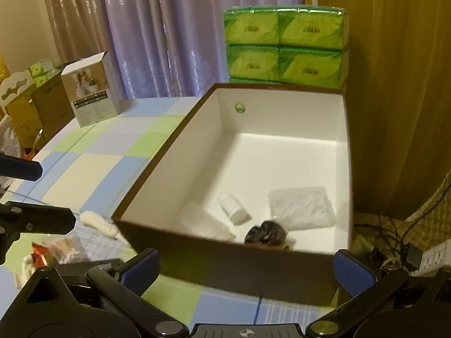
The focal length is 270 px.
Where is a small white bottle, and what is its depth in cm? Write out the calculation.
Location: (235, 208)
Edges: (224, 197), (244, 223)
Apparent span = √((244 - 224)² + (223 - 197)²) = 33 px
Real span ≈ 4.9 cm
Depth = focal length · real span / apparent span = 270 · 4.9 / 33 = 40.1 cm
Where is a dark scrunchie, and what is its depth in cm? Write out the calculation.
Location: (267, 233)
Edges: (248, 231), (286, 235)
Apparent span = √((286 - 248)² + (235 - 231)²) = 38 px
Real span ≈ 4.9 cm
Depth = focal length · real span / apparent span = 270 · 4.9 / 38 = 34.8 cm
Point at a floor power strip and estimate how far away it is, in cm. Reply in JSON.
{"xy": [439, 254], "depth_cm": 51.4}
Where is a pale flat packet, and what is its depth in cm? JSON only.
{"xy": [201, 222], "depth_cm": 39.8}
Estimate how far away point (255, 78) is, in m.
0.57
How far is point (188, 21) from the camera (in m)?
1.28
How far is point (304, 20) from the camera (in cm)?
44.0
